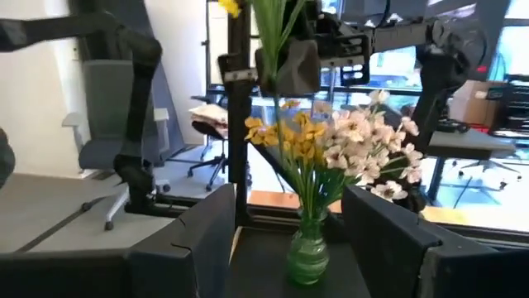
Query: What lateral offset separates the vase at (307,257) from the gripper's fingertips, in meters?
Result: right by 0.052
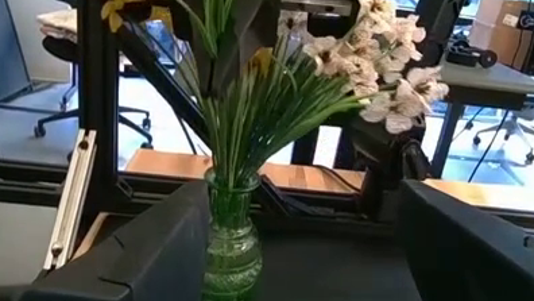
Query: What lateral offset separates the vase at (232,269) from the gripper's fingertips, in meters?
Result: left by 0.046
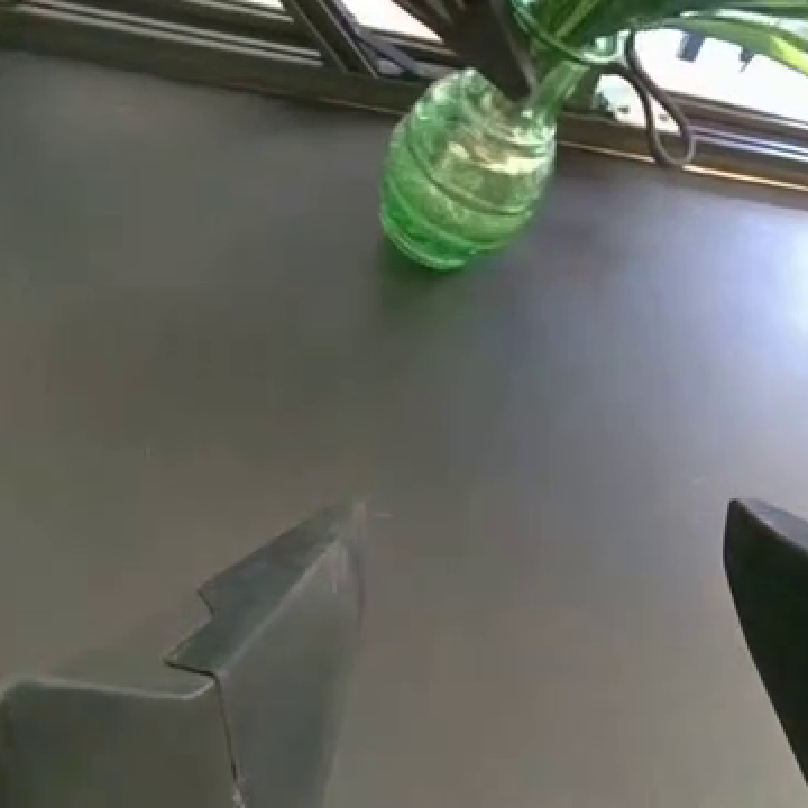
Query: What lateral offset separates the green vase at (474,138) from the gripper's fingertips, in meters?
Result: left by 0.020
